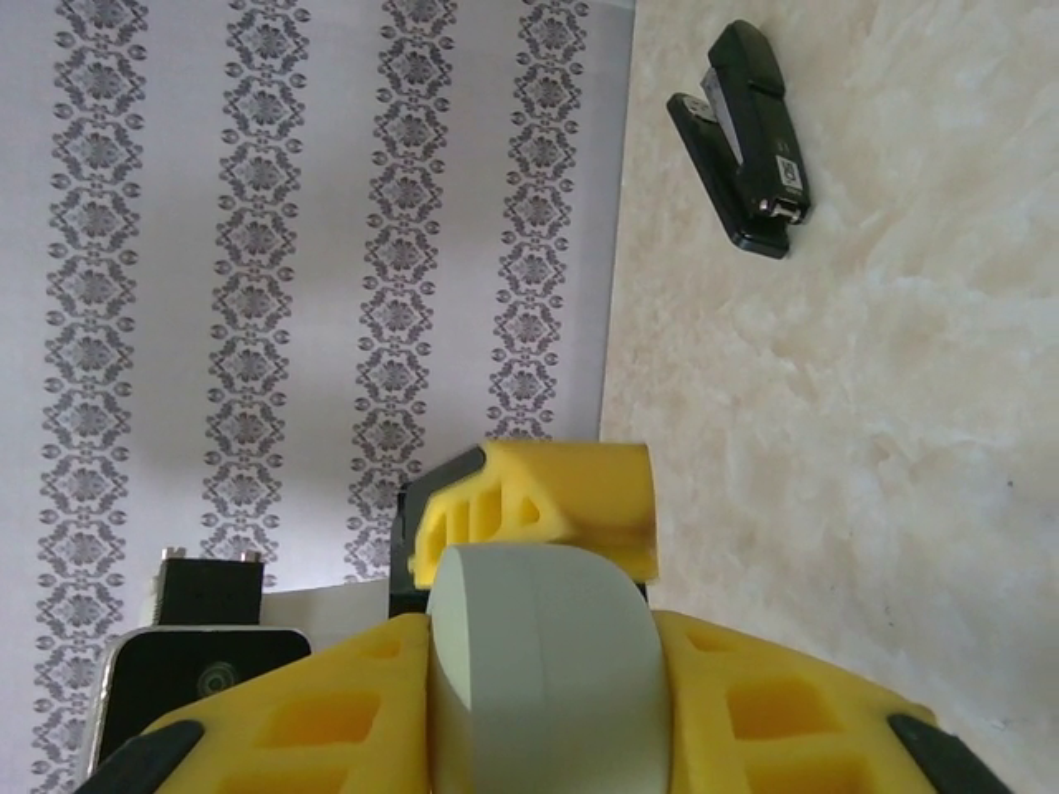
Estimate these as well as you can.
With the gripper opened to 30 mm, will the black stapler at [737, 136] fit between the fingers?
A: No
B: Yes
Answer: A
